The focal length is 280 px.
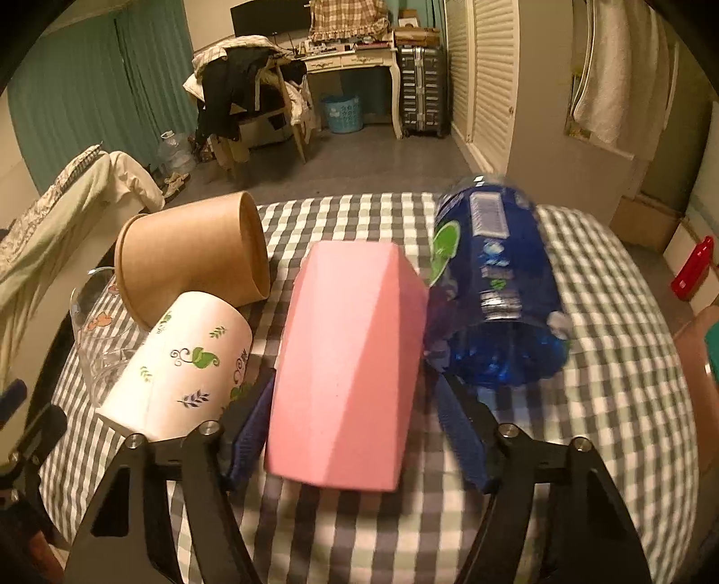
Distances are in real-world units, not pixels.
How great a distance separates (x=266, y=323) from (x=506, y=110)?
119.4 centimetres

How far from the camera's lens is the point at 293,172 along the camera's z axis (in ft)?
5.000

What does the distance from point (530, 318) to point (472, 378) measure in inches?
2.16

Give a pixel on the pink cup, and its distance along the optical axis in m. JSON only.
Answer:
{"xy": [346, 360], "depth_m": 0.090}

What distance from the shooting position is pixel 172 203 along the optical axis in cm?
159.0

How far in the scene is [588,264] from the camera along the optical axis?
0.567ft

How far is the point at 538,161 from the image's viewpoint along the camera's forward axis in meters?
0.740

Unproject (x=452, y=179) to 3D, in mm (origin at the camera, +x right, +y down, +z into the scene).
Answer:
(491, -646, 1306)

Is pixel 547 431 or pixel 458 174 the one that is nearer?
pixel 547 431

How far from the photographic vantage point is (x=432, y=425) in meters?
0.122

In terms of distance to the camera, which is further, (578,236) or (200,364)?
(578,236)

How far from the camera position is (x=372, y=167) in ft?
4.775

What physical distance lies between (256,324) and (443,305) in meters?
0.121

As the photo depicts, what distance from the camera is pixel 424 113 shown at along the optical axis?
1.593m

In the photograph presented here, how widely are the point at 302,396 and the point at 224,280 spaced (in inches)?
3.48

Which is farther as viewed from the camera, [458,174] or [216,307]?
[458,174]

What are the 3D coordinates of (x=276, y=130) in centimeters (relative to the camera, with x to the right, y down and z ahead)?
(-63.9, -131.4, 177.2)

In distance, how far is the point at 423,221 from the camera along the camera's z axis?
8.60 inches
